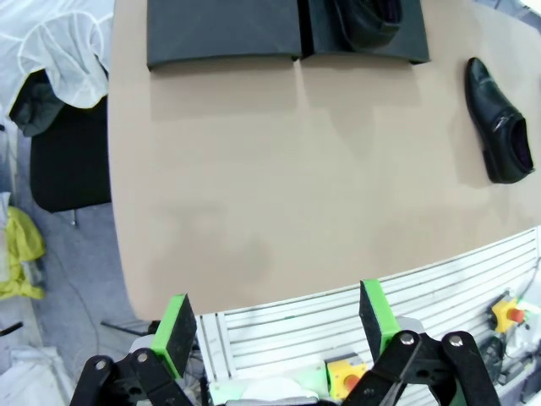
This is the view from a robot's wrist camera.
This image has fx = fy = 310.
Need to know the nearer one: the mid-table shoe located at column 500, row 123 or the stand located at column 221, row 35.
stand
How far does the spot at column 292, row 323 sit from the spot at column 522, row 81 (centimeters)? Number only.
82.8
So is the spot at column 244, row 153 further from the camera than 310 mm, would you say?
Yep.
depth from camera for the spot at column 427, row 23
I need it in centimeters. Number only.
50.3
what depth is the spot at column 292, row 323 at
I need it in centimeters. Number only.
58.5
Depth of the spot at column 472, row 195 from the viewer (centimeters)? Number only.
50.8
